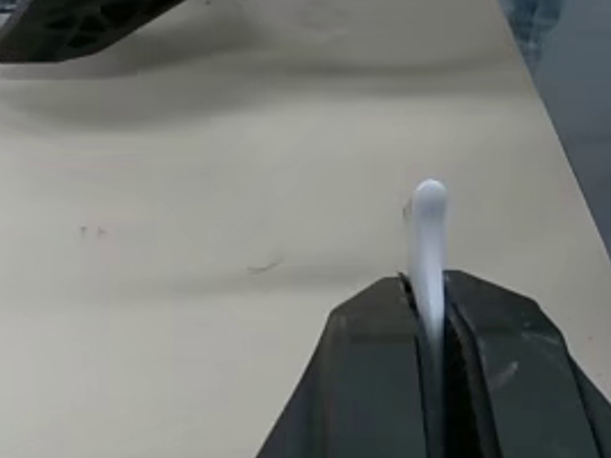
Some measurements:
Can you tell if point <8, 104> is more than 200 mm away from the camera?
yes
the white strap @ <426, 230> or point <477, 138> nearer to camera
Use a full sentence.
Between the white strap @ <426, 230> and point <477, 138>, the one more in the foreground is the white strap @ <426, 230>.
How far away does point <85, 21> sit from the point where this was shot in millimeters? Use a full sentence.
In this image, the depth of point <85, 21> is roughly 279 mm.
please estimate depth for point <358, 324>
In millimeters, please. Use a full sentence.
Measured from the camera, point <358, 324> is 79 mm away.
